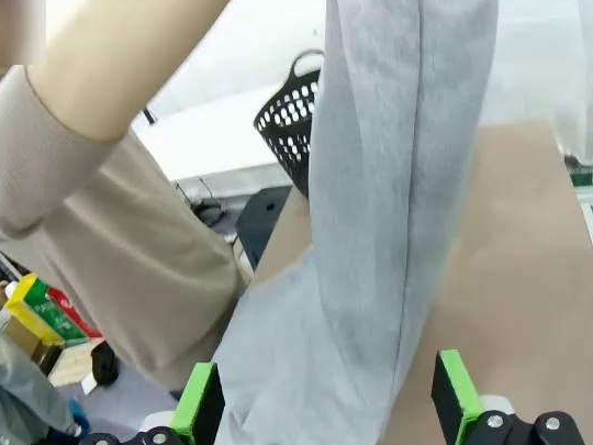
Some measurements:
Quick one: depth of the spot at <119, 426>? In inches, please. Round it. The camera is 62 inches from the spot at <119, 426>.
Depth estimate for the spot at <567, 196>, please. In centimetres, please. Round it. The camera is 57 centimetres from the spot at <567, 196>.
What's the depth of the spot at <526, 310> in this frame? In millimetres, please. About 466 millimetres.
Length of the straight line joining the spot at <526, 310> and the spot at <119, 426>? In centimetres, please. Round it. Looks like 181 centimetres.
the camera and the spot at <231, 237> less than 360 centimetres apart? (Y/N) Y
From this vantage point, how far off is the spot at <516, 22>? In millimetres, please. It's about 1326 millimetres away.
